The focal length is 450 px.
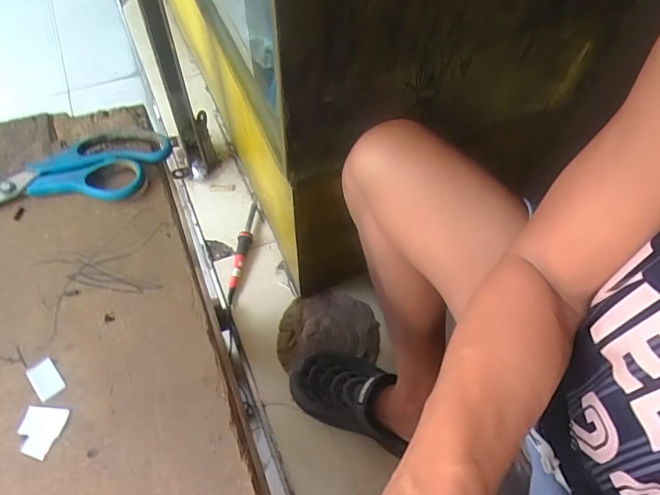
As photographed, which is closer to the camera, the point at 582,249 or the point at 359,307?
the point at 582,249

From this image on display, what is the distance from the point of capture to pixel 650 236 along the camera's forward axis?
27.5 cm

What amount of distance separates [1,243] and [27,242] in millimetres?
19

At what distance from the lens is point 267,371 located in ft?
2.635

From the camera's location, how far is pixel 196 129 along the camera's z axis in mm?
1053

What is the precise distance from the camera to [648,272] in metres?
0.257

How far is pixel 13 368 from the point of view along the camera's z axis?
0.971ft

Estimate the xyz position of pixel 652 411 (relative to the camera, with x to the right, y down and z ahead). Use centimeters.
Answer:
(18.9, 9.6, 26.6)

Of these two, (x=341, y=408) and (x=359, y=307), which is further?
(x=359, y=307)

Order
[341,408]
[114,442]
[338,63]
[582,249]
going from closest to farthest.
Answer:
1. [114,442]
2. [582,249]
3. [338,63]
4. [341,408]

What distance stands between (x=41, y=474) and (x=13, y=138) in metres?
0.303

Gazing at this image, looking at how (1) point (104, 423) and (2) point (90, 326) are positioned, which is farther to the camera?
(2) point (90, 326)

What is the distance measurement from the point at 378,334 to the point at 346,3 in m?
0.580

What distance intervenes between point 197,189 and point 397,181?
69.7 centimetres

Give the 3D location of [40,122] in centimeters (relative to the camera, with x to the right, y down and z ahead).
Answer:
(-27.4, -11.8, 42.9)

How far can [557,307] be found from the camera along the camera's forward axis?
32.1 cm

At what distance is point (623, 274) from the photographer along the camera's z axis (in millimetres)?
297

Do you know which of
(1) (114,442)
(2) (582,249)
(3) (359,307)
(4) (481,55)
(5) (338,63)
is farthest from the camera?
(3) (359,307)

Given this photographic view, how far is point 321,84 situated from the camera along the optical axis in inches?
18.73

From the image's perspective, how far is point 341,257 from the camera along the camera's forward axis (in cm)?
82.1

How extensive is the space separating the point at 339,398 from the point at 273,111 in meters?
0.434

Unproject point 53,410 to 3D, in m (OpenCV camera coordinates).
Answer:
(-0.171, 0.100, 0.280)

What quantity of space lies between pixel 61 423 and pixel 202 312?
4.14 inches
